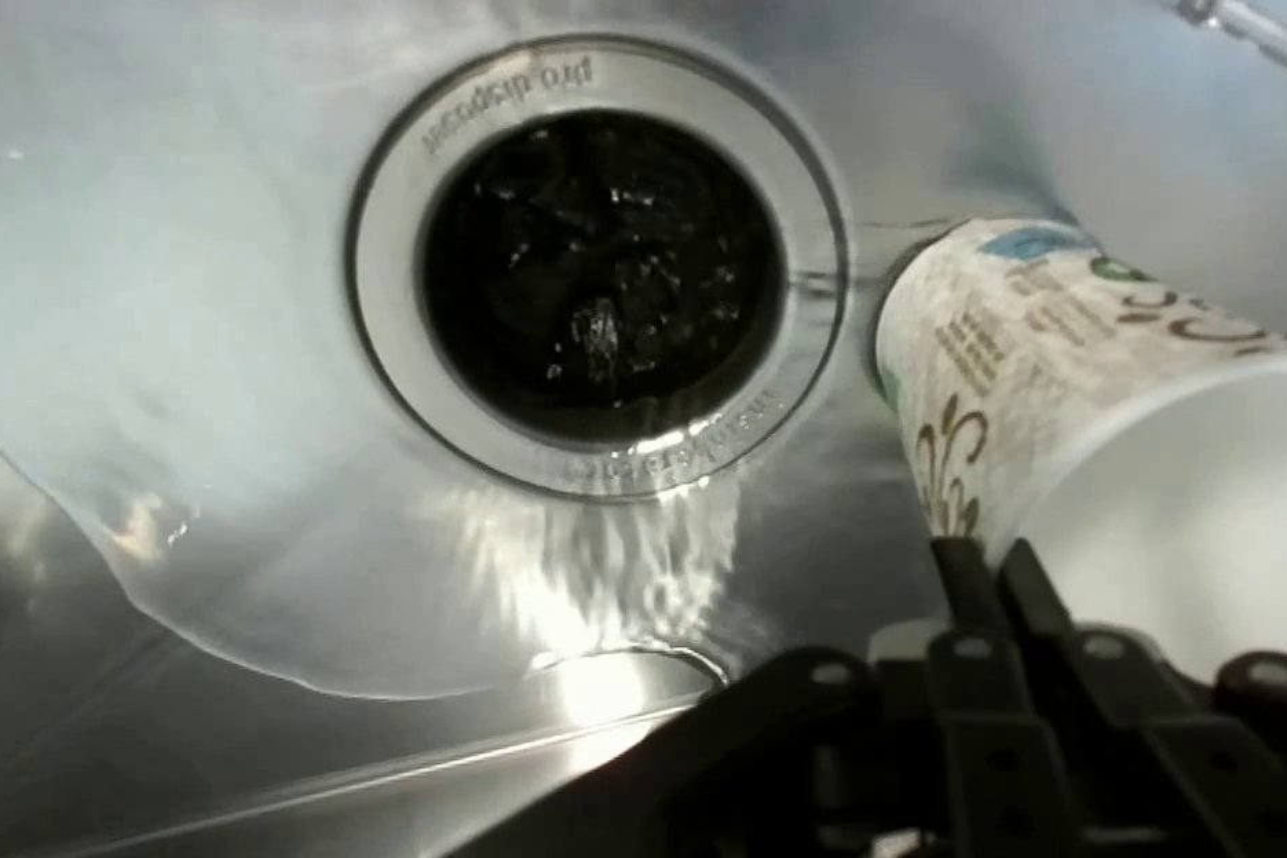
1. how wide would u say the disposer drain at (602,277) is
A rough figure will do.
The disposer drain at (602,277): about 117 millimeters.
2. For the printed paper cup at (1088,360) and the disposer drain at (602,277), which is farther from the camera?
The disposer drain lies farther out.
